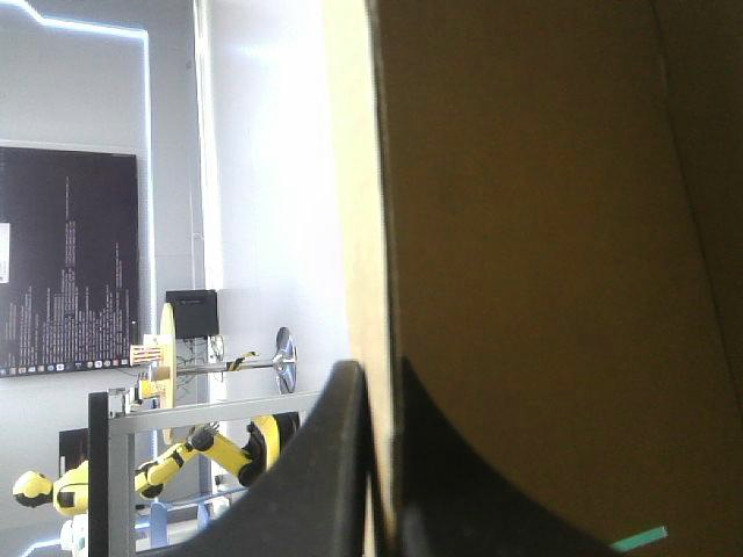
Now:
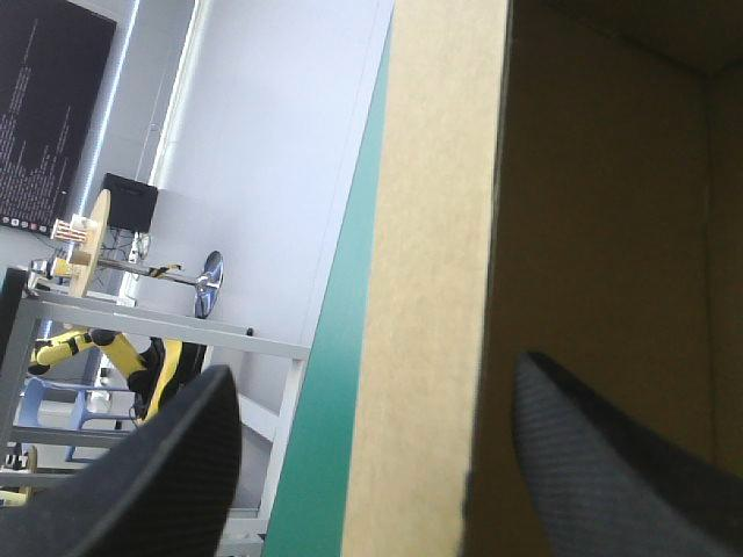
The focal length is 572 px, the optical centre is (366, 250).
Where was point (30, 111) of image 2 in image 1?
[84, 259]
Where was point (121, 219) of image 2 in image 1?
[190, 329]
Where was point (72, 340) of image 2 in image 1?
[175, 453]
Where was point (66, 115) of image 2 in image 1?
[116, 251]
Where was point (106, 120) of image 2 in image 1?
[152, 243]
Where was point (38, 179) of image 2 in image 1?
[108, 317]
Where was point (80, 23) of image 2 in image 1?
[105, 166]
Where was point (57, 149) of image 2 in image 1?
[117, 285]
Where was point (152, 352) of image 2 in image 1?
[253, 443]
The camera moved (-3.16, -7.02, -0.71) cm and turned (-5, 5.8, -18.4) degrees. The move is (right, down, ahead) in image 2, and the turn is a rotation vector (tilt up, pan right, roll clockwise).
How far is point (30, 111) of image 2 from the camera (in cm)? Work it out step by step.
Same point in image 1: (84, 259)
Lens distortion: small
Without the rotation = (84, 259) rotated by (5, -5.8, 18.4) degrees = (27, 104)
Parallax in y = 104 − 111 = -7 px, too small to triangulate
Estimated depth ≈ 464.8 cm
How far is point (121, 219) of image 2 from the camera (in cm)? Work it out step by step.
Same point in image 1: (190, 329)
Lens distortion: small
Without the rotation = (190, 329) rotated by (5, -5.8, 18.4) degrees = (117, 211)
Parallax in y = 211 − 219 = -8 px, too small to triangulate
Estimated depth ≈ 504.5 cm
